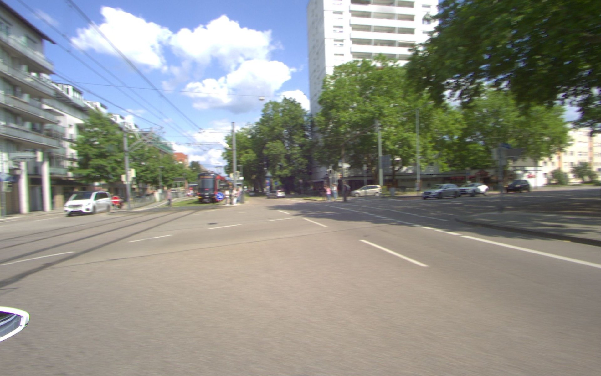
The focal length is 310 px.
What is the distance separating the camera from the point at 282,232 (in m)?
10.6

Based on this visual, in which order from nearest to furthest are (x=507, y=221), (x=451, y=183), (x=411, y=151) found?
(x=507, y=221)
(x=411, y=151)
(x=451, y=183)

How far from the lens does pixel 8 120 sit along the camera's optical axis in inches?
1139

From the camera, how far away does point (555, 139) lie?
159 feet

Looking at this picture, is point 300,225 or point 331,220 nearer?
point 300,225

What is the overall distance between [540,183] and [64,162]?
87.9 meters

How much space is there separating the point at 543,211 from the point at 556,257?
1134cm

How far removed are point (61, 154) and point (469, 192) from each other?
51388 millimetres

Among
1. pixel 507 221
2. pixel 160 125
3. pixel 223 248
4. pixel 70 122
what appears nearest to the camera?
pixel 223 248

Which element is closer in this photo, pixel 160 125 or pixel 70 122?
pixel 160 125

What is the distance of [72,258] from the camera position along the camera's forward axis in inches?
280

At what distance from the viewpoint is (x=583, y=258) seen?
647cm

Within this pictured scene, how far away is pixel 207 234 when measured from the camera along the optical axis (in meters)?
10.4

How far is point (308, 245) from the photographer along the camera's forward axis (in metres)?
8.04

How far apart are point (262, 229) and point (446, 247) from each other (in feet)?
20.3

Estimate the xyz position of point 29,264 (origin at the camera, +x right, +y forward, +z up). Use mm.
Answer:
(-5748, 6511, -1449)

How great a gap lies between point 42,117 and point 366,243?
39487 mm

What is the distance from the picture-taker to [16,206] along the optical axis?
3469cm

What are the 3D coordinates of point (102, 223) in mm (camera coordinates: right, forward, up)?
(-9859, 15289, -1440)

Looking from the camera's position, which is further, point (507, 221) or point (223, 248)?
point (507, 221)

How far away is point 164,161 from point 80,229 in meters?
68.2

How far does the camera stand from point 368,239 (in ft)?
29.3

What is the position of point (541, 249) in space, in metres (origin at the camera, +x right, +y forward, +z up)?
(5.76, 7.34, -1.28)
